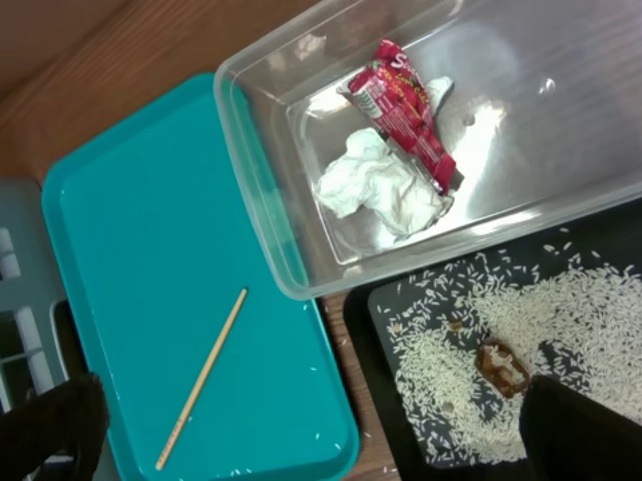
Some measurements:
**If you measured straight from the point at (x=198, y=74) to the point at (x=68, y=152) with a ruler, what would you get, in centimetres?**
20.5 cm

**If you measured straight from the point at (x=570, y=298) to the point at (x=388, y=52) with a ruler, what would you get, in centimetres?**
23.5 cm

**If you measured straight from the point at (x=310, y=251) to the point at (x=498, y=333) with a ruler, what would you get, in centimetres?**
17.1 cm

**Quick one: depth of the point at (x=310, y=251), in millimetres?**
398 mm

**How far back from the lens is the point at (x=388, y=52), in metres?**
0.341 m

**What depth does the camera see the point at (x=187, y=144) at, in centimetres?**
45.1 cm

